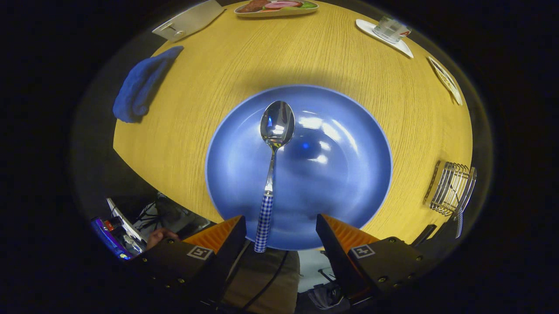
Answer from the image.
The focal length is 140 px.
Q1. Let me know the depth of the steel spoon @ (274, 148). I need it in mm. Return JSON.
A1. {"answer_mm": 145}

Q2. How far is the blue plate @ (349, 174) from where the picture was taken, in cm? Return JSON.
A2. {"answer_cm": 14.7}

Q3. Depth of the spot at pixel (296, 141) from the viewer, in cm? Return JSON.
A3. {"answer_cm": 14.7}

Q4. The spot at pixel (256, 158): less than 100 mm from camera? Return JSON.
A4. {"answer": false}

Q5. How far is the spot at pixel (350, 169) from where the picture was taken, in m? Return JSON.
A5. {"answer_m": 0.146}

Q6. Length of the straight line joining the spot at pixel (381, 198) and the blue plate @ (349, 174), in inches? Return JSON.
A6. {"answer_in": 2.1}

